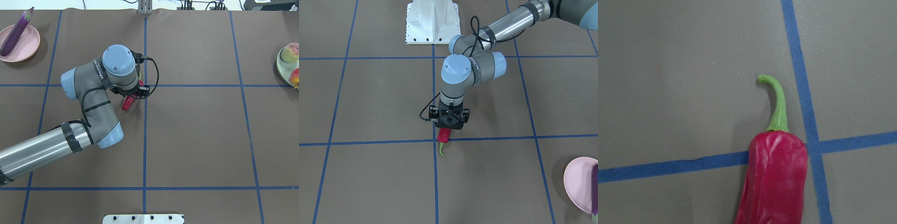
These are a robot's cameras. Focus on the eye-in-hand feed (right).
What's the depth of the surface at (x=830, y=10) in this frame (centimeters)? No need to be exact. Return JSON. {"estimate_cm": 19}
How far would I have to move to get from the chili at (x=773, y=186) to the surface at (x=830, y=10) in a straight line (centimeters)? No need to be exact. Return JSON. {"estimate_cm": 15}
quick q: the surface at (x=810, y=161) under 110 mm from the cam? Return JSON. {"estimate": false}
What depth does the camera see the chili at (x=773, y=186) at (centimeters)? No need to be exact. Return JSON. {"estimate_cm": 14}
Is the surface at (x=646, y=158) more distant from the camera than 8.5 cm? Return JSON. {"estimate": true}
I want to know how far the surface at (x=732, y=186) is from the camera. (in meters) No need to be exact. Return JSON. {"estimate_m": 0.17}
